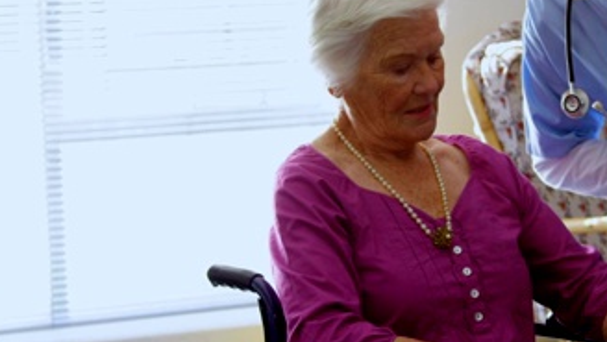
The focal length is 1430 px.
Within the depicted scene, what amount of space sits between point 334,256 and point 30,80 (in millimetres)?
1921

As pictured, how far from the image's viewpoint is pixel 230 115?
12.3 feet

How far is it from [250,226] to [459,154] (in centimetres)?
176

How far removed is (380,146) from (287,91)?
5.86 ft

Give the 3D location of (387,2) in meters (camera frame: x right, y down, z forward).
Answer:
(0.11, -0.23, 1.92)

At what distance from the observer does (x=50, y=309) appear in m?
3.71

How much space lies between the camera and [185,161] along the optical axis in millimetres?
3757

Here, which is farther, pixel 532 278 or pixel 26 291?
pixel 26 291

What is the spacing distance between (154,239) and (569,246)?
1869mm

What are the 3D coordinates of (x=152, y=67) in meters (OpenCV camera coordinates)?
(-0.38, -0.26, 3.69)

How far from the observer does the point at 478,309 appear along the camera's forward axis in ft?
6.31

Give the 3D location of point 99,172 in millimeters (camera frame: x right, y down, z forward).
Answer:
(-518, 5, 3698)

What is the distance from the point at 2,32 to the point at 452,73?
114 centimetres

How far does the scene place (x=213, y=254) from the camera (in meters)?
3.80

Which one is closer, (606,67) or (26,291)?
(606,67)

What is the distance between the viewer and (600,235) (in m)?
3.44

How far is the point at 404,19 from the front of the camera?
1.94 m

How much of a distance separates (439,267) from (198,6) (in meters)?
1.91

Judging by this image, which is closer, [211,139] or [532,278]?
[532,278]

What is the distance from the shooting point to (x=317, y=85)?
12.4 feet

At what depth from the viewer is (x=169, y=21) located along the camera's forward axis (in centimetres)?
368
